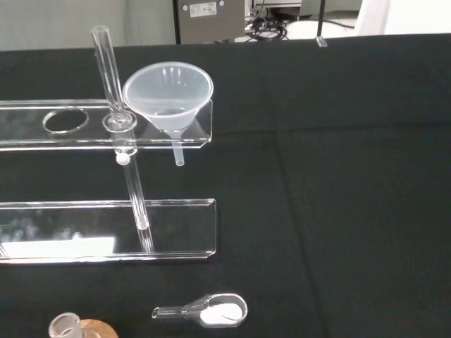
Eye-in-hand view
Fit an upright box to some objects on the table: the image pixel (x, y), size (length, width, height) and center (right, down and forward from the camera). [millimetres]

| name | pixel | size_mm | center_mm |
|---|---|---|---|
| clear scoop | [219, 310] | [104, 31, 15] | [-29, 161, 488] |

